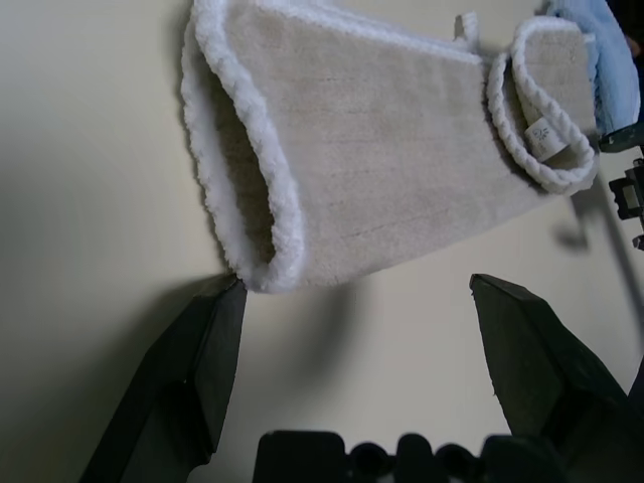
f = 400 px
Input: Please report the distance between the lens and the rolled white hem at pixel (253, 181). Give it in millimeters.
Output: 137
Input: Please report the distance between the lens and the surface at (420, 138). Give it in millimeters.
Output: 194
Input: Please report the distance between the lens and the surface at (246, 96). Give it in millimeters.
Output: 122
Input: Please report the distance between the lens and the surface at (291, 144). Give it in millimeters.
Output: 138
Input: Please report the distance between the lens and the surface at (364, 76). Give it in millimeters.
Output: 172
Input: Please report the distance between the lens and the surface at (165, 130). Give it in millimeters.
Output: 132
